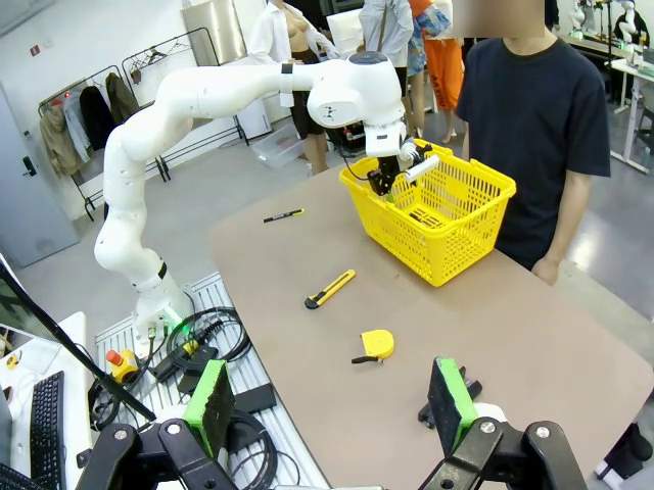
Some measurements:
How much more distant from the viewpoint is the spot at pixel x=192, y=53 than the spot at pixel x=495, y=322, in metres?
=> 2.9 m
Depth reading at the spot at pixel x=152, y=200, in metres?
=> 3.9 m
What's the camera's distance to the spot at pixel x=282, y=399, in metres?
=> 0.7 m
